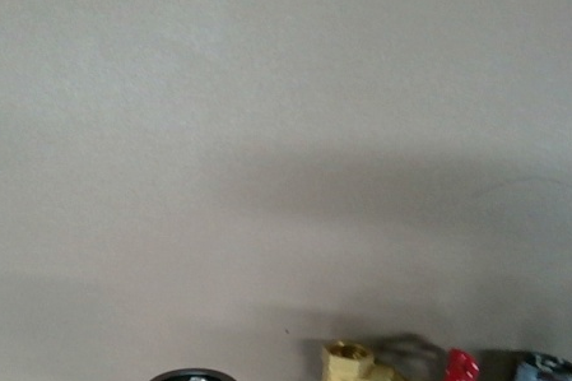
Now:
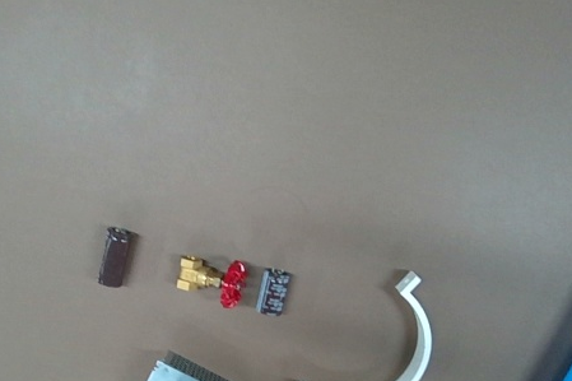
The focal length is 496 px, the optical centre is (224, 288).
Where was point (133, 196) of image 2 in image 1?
[215, 234]
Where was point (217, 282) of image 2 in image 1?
out of view
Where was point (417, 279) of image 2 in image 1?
out of view
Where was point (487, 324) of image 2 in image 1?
out of view
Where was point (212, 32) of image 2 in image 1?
out of view
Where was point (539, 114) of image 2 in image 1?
out of view
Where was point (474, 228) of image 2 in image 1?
out of view
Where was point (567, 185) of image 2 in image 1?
out of view
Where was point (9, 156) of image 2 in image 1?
out of view
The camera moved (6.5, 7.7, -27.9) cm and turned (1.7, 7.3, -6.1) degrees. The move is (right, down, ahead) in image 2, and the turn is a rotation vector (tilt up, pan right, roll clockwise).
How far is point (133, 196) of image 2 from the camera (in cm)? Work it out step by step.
Same point in image 1: (215, 234)
Lens distortion: small
With the camera's turn undone = (215, 234) rotated by (-1.7, -7.3, 6.1) degrees = (157, 244)
Parallax in y = 244 - 196 = 48 px
Pixels from centre = 244 - 288 = -44 px
Depth = (focal length × move down - pixels from centre × move ahead) / parallax = (496 × 7.7 - (-44) × (-27.9)) / 48 = (3819.2 - 1227.6) / 48 = 2591.6 / 48 = 54.0 cm
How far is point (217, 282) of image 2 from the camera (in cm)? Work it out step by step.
Same point in image 1: out of view, so can't triangulate
Estimated depth ≈ 53.0 cm
